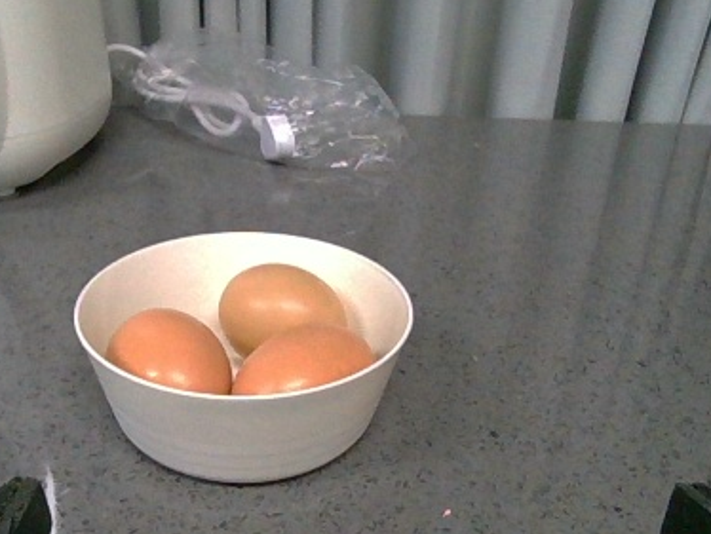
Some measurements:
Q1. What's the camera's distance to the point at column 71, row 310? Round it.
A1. approx. 35 cm

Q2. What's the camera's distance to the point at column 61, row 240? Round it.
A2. approx. 42 cm

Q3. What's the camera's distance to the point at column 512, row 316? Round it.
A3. approx. 37 cm

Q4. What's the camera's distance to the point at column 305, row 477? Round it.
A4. approx. 25 cm

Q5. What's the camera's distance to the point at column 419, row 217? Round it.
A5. approx. 48 cm

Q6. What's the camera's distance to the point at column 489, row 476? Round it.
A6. approx. 26 cm

